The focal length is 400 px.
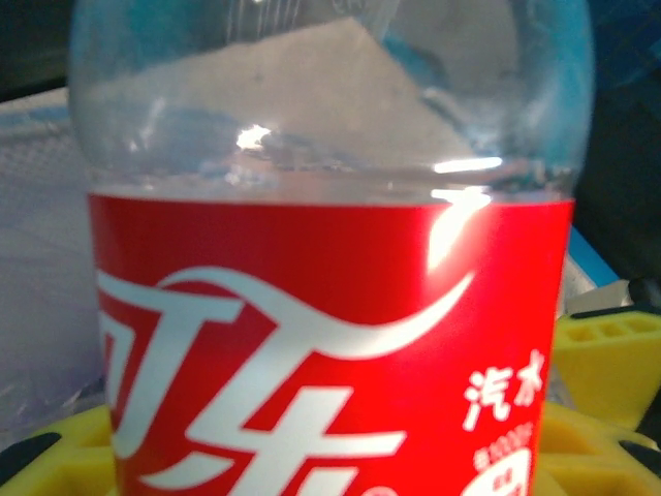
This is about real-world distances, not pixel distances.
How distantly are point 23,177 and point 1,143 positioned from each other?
13 mm

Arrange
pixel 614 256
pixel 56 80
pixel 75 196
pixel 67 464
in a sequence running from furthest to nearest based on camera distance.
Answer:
pixel 614 256
pixel 56 80
pixel 75 196
pixel 67 464

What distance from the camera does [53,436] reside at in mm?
62

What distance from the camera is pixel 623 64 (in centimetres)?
47.7

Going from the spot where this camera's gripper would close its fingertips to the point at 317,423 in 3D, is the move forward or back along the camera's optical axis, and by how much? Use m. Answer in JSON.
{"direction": "back", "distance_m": 0.051}

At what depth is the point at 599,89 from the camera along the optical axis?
50.6 cm

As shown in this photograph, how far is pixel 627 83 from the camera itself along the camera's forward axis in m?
0.482

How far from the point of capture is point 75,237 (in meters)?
0.160

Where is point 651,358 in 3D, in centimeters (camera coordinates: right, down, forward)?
(12.4, 4.3, 15.4)

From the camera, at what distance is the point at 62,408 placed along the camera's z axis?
209 mm

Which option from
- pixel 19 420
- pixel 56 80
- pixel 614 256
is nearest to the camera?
pixel 19 420

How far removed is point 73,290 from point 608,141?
61.5 cm

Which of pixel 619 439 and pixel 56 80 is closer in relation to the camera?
pixel 619 439

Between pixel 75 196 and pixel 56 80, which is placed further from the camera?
pixel 56 80

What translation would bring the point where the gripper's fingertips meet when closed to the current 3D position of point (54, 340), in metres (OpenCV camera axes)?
(-0.132, 0.010, 0.096)

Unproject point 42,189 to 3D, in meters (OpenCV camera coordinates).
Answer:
(-0.100, -0.020, 0.138)

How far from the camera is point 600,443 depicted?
0.061 m

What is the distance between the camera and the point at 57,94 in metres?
0.440

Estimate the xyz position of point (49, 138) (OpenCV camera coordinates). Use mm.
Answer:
(-90, -35, 128)

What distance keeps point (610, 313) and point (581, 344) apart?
30 mm

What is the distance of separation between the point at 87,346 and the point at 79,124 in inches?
4.68

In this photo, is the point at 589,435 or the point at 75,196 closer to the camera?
the point at 589,435

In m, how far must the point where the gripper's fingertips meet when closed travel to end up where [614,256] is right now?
0.649

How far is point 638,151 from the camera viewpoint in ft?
1.659

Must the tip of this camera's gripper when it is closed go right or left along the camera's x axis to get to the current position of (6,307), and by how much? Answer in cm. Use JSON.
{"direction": "left", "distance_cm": 13.5}

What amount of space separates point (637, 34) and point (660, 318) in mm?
456

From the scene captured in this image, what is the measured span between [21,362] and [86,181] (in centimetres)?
10.6
